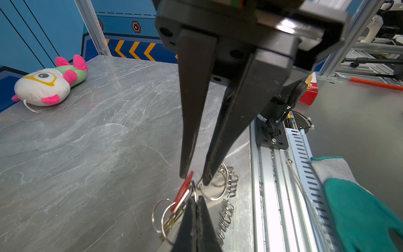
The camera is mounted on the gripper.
[INFO] side shift to align with the teal glove at (360, 207) (centimeters): 27.4 right
[INFO] Wrist-cam up/down from the gripper axis toward the teal glove at (360, 207): down
